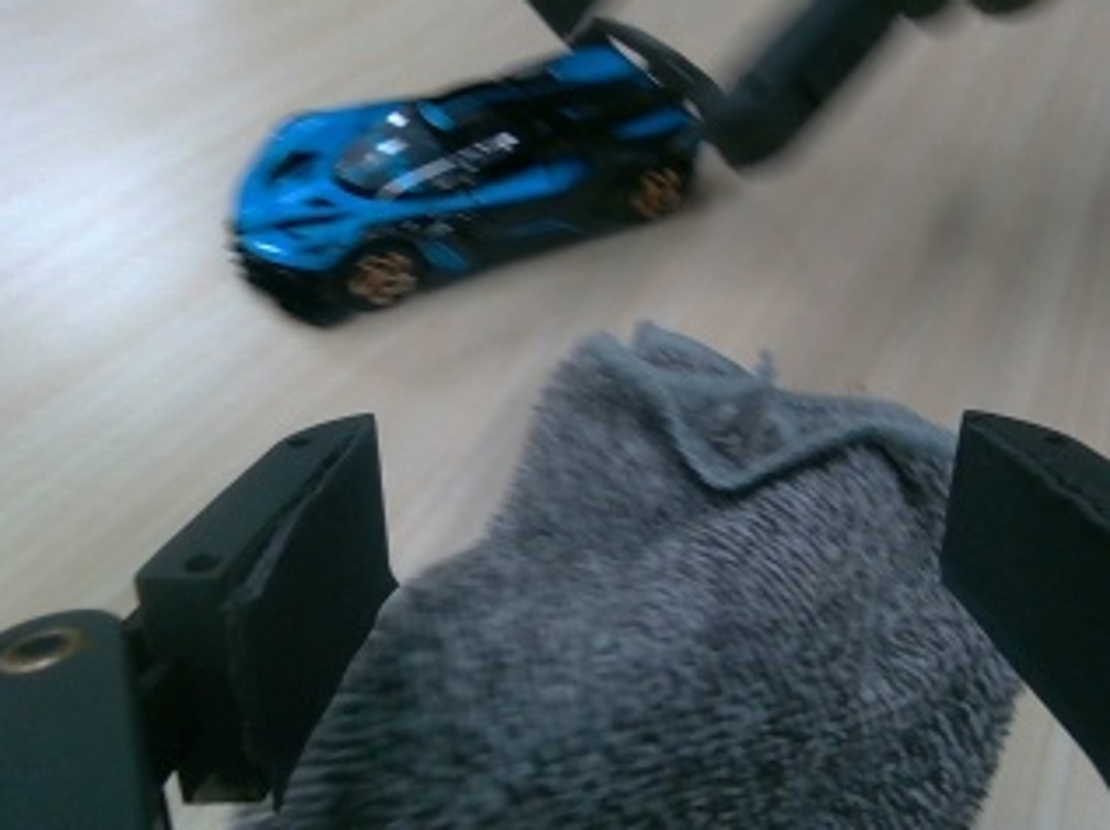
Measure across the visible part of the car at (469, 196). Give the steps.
Actual span ≈ 5.0 cm
Opposite edges: (444, 97), (486, 264)
Span in the image = √((486 − 444)² + (264 − 97)²) = 172 px
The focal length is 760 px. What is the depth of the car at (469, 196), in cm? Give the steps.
Depth = focal length × actual span / span in the image = 760 × 5.0 / 172 = 22.1 cm
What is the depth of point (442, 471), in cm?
18.4
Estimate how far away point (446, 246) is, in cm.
21.2
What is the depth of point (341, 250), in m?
0.20
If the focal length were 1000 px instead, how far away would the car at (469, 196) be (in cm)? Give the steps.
Depth = focal length × actual span / span in the image = 1000 × 5.0 / 172 = 29.1 cm
